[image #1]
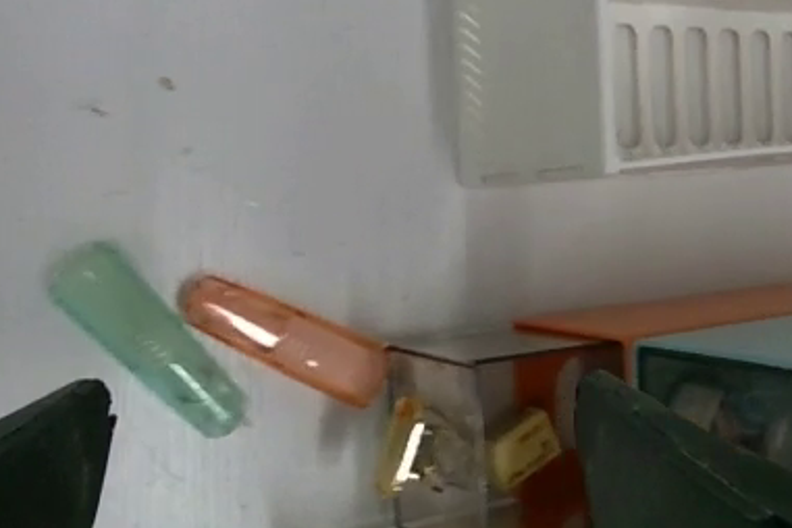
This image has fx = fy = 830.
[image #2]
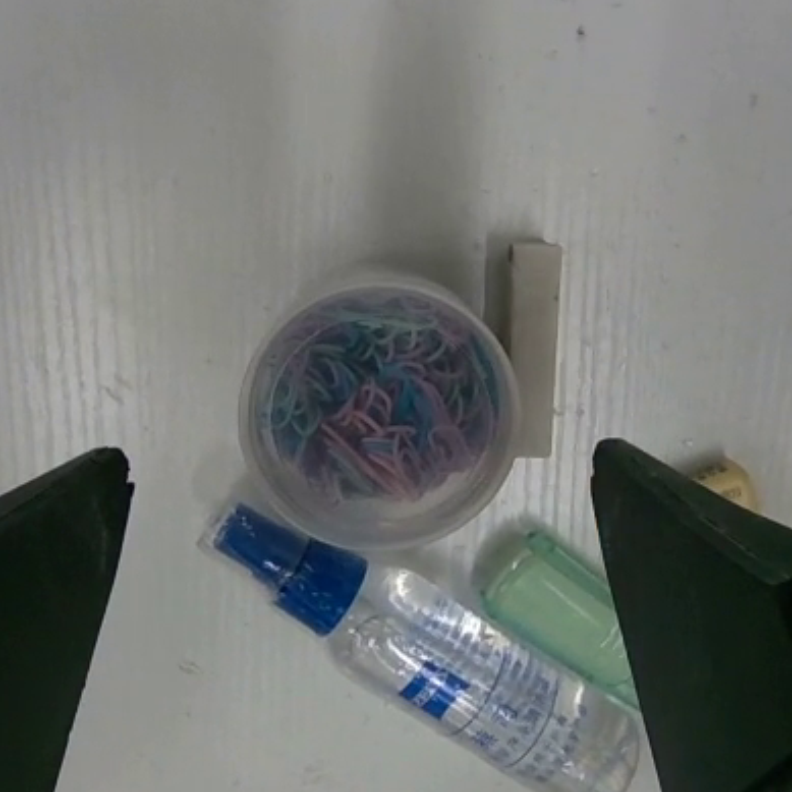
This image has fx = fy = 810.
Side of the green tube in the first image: left.
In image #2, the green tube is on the right.
